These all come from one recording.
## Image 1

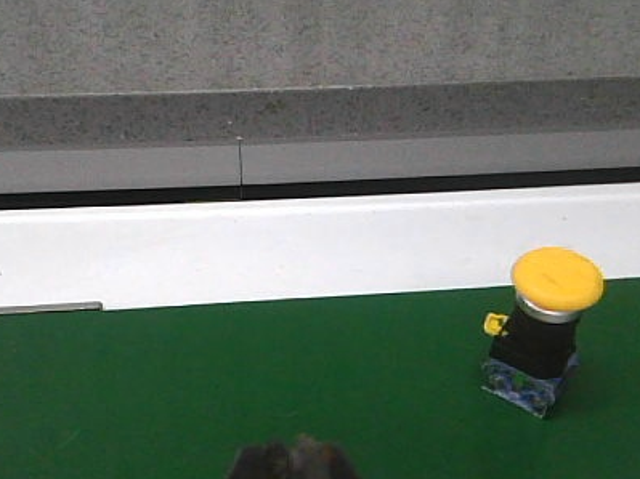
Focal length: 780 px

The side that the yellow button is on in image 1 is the right.
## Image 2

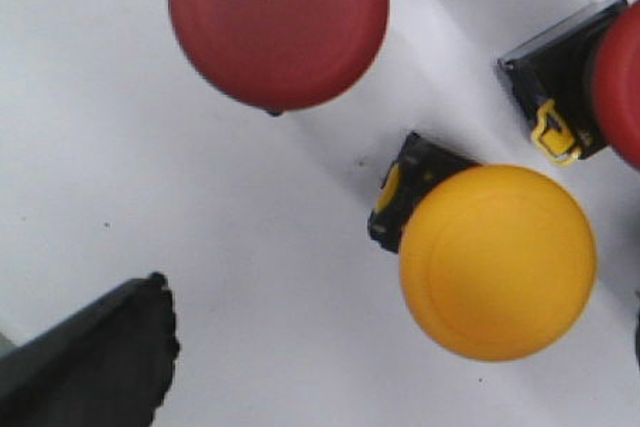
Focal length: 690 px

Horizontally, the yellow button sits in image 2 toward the right.
